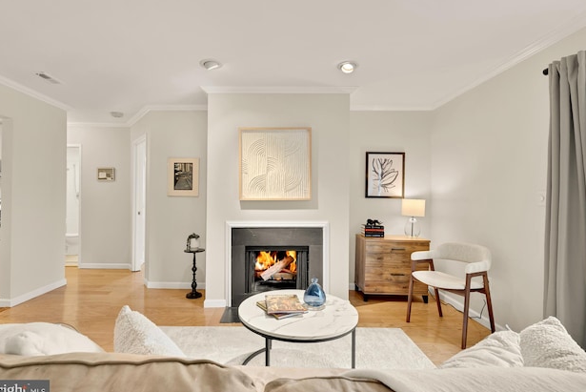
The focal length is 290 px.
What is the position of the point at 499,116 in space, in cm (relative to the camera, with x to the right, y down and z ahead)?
(197, -75, 284)

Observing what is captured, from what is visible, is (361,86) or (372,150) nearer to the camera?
(361,86)

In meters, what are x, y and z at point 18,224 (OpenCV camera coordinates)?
(-3.17, 0.33, 3.33)

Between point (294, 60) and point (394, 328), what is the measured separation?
8.74ft

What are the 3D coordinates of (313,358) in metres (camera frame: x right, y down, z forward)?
(0.16, 1.21, 2.19)

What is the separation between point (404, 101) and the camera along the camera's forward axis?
3861 millimetres

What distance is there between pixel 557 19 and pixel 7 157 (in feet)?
17.2

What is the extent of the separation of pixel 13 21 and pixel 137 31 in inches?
32.5

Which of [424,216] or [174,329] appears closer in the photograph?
[174,329]

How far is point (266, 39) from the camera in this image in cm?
230

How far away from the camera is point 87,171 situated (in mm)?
4943

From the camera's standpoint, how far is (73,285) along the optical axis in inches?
158

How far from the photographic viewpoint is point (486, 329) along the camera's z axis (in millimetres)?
2860

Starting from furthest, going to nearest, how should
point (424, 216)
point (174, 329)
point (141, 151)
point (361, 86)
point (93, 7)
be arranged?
point (141, 151)
point (424, 216)
point (361, 86)
point (174, 329)
point (93, 7)

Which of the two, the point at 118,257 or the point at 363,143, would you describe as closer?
the point at 363,143

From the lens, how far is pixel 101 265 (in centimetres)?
486

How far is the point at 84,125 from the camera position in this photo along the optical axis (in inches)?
195

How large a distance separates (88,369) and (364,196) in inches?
149

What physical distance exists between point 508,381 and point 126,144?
5634 mm

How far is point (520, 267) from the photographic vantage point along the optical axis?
8.47ft

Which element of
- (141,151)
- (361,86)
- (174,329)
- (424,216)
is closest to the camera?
(174,329)

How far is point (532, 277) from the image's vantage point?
2.47 m

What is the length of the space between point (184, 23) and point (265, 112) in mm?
1378
